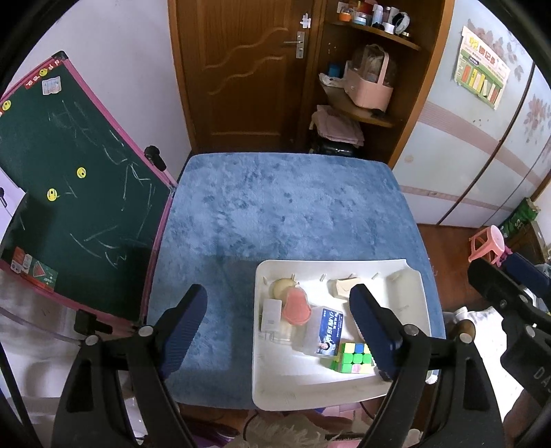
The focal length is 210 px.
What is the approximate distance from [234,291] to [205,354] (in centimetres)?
13.5

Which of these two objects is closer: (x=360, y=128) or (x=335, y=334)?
(x=335, y=334)

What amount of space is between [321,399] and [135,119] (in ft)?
3.914

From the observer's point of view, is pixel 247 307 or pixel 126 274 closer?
pixel 247 307

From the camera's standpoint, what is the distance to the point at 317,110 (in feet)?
3.868

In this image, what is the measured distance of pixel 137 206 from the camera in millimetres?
519

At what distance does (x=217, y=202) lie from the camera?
0.498 meters

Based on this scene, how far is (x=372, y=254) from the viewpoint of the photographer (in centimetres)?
44.3

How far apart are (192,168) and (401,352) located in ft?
2.041

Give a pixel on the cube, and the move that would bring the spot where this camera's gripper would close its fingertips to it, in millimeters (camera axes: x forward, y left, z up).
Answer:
(351,357), offset (150, -121, -167)

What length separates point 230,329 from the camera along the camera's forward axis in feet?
1.140

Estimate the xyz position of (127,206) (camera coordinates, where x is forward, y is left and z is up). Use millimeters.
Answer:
(483, 412, 68)

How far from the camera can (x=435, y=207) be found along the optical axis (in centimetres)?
115.7

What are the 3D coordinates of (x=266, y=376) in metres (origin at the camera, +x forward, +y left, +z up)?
(0.304, 0.017, -0.252)

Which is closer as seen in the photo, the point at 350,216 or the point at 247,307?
the point at 247,307

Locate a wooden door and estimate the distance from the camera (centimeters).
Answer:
(241,69), 101.7 centimeters

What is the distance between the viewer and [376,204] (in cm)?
52.6

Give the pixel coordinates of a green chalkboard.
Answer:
(69, 193)

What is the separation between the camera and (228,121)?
1350mm

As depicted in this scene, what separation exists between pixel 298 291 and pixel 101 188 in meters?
0.526
